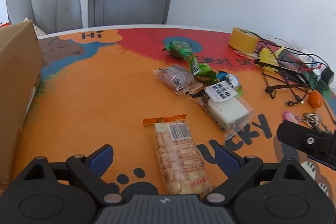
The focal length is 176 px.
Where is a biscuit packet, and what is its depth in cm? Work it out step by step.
Location: (180, 157)
Opposite edges: (159, 166), (200, 152)
Span in pixels = sqrt((200 - 159)^2 + (166 - 152)^2) = 43 px
Actual span: about 4.1 cm
Distance from the camera = focal length * actual span / span in pixels = 176 * 4.1 / 43 = 16.8 cm
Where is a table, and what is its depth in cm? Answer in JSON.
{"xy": [95, 98], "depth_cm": 22.7}
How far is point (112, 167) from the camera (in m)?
0.162
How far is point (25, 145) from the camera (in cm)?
15.4
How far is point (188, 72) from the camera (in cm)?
26.1
